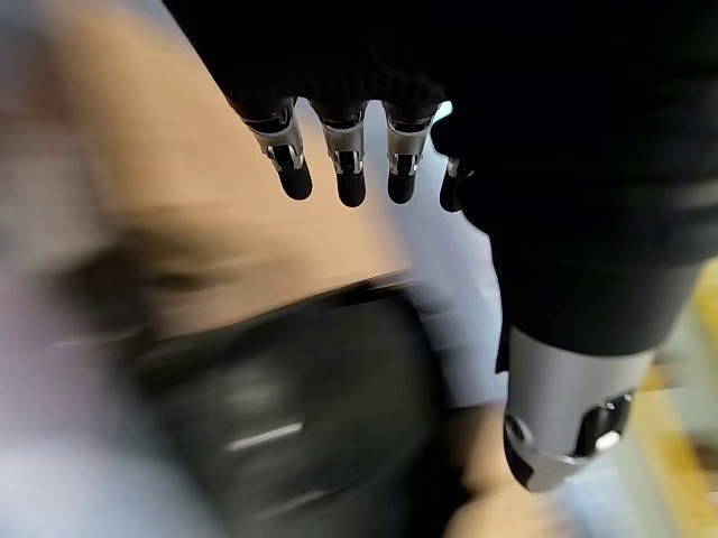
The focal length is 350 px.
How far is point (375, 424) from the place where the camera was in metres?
0.197

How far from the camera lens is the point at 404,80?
0.066 meters

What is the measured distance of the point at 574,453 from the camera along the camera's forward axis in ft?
0.247

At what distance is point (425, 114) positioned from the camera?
0.108m

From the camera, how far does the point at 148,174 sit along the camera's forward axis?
0.184 metres

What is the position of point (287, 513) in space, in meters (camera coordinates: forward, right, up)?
(0.160, -0.036, -0.102)

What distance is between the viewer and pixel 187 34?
0.222 feet

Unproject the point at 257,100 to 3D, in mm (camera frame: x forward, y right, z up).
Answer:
(86, -27, 46)

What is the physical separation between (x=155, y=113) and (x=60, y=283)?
10.6 centimetres

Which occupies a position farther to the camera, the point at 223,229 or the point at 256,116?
the point at 223,229

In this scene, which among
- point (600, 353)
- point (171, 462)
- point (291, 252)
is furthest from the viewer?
point (291, 252)

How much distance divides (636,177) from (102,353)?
0.189 meters

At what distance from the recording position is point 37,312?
0.147 meters

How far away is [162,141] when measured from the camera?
0.635ft

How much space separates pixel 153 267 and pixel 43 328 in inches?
1.90

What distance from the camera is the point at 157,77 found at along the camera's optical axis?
0.205 meters

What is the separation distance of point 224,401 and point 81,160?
0.137 m

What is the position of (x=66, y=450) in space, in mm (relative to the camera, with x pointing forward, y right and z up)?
(135, -116, -62)

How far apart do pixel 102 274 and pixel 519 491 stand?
27.0 cm

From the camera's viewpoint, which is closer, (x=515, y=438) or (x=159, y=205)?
(x=515, y=438)

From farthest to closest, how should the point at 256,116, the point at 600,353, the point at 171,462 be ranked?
the point at 171,462 > the point at 256,116 > the point at 600,353

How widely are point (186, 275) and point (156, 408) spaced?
0.064m

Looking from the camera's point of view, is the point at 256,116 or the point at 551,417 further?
the point at 256,116
